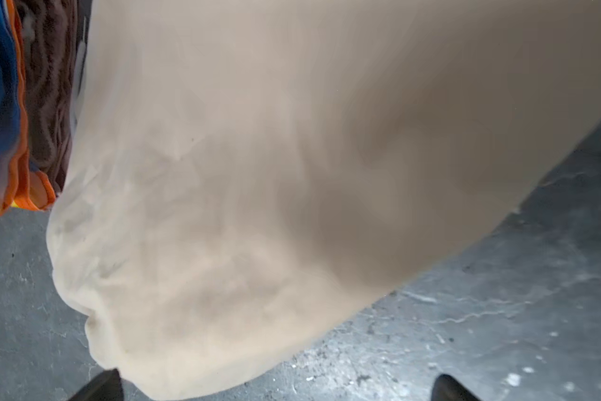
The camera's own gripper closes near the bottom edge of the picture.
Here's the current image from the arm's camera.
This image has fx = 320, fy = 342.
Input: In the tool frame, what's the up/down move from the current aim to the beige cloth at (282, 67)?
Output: up 2.9 in
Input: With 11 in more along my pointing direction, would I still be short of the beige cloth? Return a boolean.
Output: false
